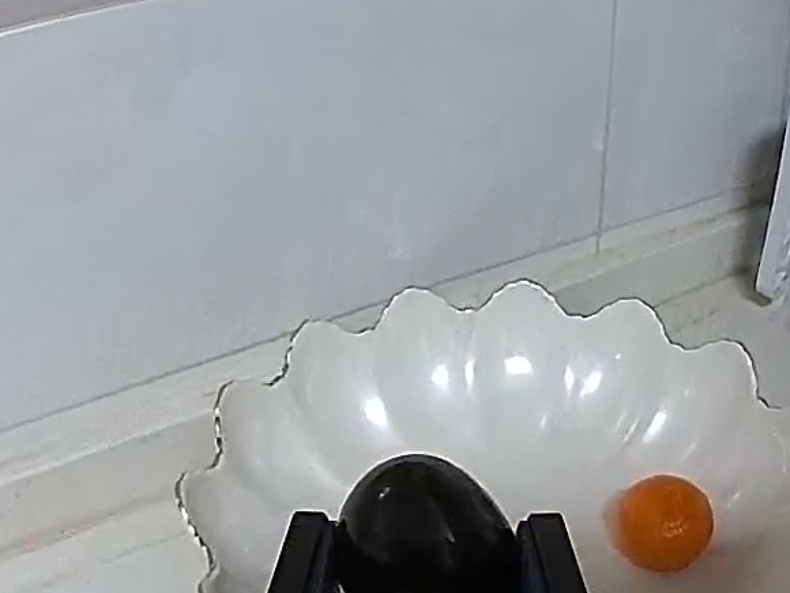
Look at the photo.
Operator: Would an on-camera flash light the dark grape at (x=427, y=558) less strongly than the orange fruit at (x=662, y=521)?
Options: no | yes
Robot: no
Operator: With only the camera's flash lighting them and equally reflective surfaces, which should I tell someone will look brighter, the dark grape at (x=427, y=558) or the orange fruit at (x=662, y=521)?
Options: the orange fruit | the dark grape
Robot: the dark grape
